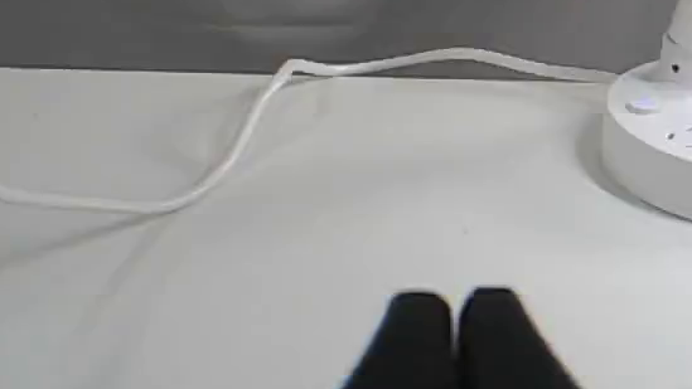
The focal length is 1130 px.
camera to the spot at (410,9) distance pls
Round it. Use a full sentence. The spot at (410,9) appears at a camera distance of 58 inches.
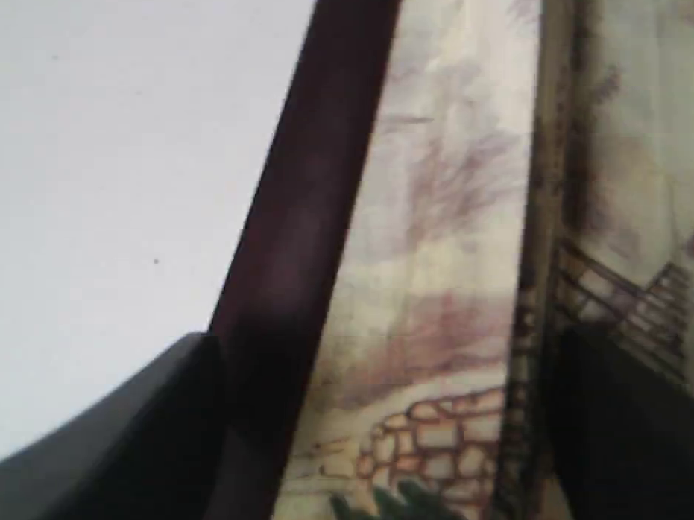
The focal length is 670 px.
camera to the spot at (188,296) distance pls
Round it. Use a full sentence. The spot at (188,296) appears at a camera distance of 6 inches.
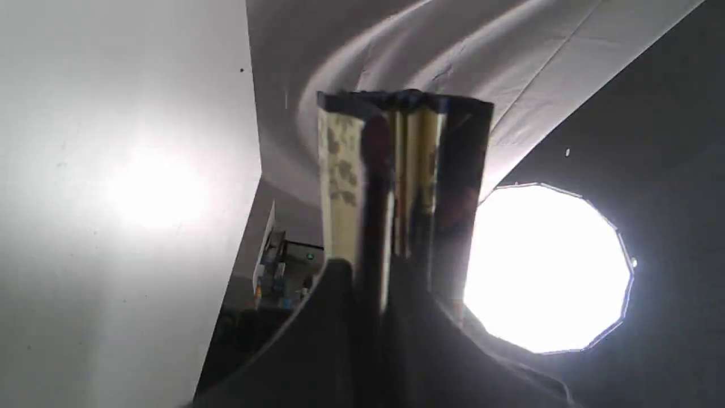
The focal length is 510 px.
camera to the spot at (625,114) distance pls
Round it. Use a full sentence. The spot at (625,114) appears at a camera distance of 147 inches.
